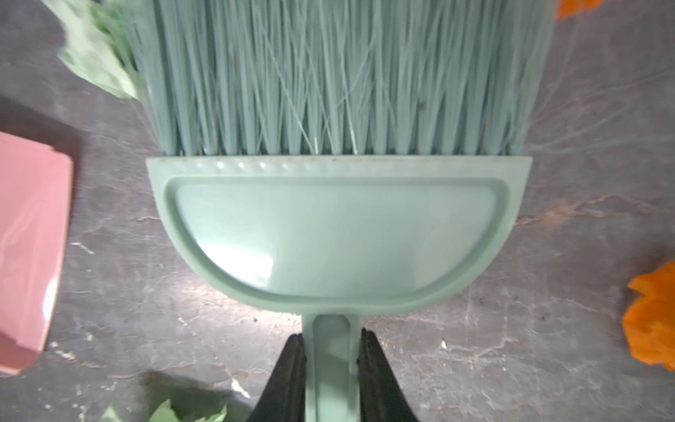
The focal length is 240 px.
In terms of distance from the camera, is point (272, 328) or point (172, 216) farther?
point (272, 328)

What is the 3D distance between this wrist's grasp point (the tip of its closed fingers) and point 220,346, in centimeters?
9.8

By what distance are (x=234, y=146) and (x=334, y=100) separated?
0.112ft

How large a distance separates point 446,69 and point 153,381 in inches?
9.10

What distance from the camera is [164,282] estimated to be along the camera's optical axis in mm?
153

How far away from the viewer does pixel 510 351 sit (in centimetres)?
13.9

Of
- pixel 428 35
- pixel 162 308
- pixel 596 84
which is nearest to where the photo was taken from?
pixel 428 35

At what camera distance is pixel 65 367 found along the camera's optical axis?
0.540ft

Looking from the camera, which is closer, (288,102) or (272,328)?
(288,102)

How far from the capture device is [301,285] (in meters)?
0.081

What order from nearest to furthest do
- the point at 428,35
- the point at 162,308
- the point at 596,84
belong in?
the point at 428,35 → the point at 596,84 → the point at 162,308

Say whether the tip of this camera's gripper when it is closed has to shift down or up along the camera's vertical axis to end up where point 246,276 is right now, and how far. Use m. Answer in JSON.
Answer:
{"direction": "up", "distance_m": 0.029}

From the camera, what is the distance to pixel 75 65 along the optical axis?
11.7 centimetres

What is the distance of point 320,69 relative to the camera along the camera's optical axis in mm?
70

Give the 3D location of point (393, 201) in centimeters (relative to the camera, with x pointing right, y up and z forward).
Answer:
(2.0, 0.2, 7.4)

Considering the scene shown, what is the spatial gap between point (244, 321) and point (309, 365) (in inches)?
3.18

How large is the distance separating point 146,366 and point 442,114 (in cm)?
22.1

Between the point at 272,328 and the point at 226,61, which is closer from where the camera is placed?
the point at 226,61

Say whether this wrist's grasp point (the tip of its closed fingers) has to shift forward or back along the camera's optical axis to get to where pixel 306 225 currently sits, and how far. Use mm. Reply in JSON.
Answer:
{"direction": "back", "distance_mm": 17}

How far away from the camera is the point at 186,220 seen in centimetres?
8.1

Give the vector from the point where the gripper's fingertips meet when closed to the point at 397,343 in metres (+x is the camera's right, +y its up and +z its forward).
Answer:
(0.042, -0.026, 0.050)

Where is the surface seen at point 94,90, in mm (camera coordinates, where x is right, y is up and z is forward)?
(-146, 70, 147)

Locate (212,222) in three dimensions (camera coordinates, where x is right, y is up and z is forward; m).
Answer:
(-0.040, -0.004, 0.081)

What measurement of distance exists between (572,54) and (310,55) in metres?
0.149

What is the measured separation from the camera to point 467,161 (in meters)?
0.071

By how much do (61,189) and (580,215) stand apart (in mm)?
313

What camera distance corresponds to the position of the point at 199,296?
0.152 meters
